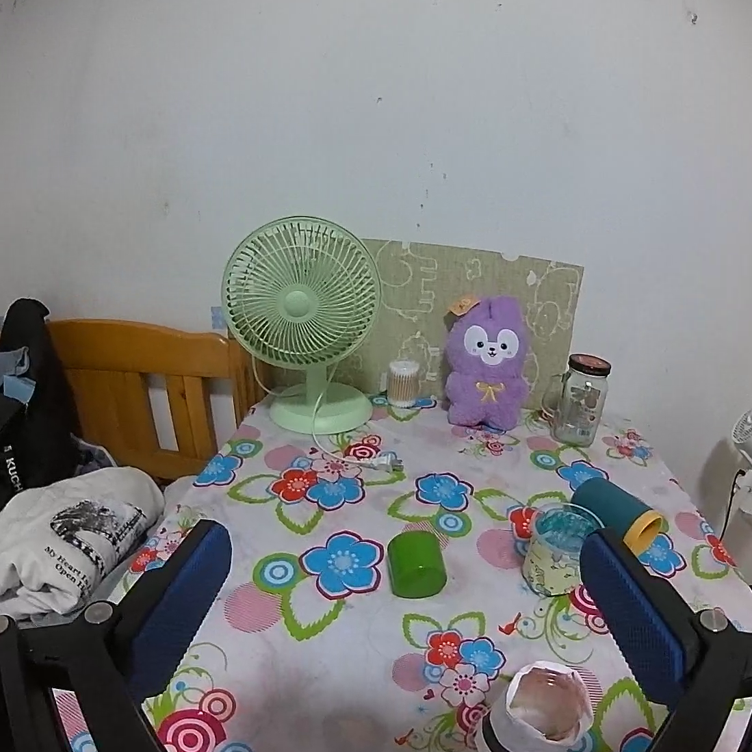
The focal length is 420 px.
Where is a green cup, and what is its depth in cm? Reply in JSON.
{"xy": [416, 564], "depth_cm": 35.4}
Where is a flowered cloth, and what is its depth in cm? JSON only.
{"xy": [330, 679], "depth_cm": 28.3}
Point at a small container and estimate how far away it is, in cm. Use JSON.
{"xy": [404, 382], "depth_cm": 74.3}
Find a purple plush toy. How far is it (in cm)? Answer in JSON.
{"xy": [488, 365], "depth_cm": 67.0}
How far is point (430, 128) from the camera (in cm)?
60.3
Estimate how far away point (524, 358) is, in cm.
69.6
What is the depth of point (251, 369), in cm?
75.8
